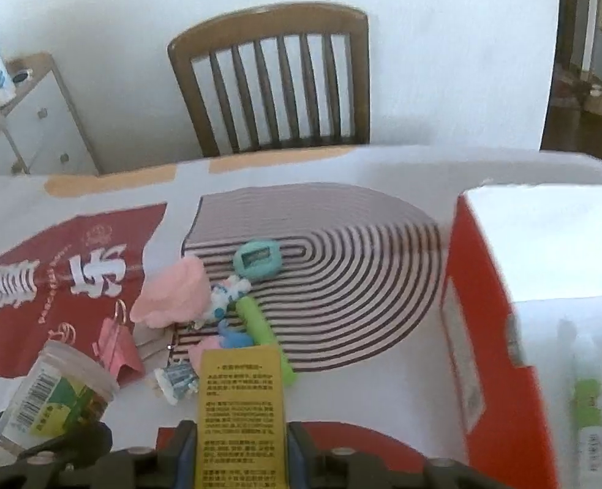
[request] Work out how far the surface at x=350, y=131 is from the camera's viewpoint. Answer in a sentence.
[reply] The distance from the camera to the surface at x=350, y=131 is 116.4 cm.
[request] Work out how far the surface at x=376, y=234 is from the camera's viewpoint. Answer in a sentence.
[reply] The distance from the camera to the surface at x=376, y=234 is 38.2 cm.
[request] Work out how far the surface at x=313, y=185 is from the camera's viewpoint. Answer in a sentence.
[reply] The distance from the camera to the surface at x=313, y=185 is 45.5 cm.
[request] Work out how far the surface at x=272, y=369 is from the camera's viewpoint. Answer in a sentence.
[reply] The distance from the camera to the surface at x=272, y=369 is 14.6 cm.
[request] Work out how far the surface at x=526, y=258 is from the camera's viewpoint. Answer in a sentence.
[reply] The distance from the camera to the surface at x=526, y=258 is 29.7 cm.
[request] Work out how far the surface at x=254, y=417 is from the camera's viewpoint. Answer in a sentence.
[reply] The distance from the camera to the surface at x=254, y=417 is 13.2 cm.
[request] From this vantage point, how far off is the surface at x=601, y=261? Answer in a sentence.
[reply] The camera sees the surface at x=601, y=261 at a depth of 29.8 cm.
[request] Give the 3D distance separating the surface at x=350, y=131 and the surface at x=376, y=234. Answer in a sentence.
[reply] The vector from the surface at x=350, y=131 to the surface at x=376, y=234 has a length of 83.6 cm.
